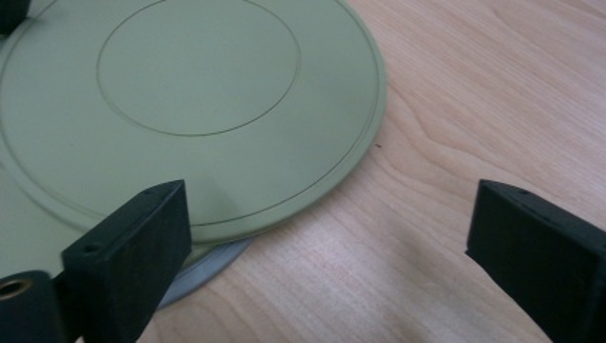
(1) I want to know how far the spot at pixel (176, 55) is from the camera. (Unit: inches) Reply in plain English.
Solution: That's 5.2 inches.
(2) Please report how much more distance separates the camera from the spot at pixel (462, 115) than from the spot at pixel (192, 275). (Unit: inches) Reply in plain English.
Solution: 1.7 inches, approximately.
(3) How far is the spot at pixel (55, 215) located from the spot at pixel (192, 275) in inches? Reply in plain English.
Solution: Roughly 1.9 inches in a straight line.
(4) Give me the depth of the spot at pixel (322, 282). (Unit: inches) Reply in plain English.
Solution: 4.4 inches or so.
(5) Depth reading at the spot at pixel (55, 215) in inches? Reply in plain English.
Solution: It's 3.9 inches away.
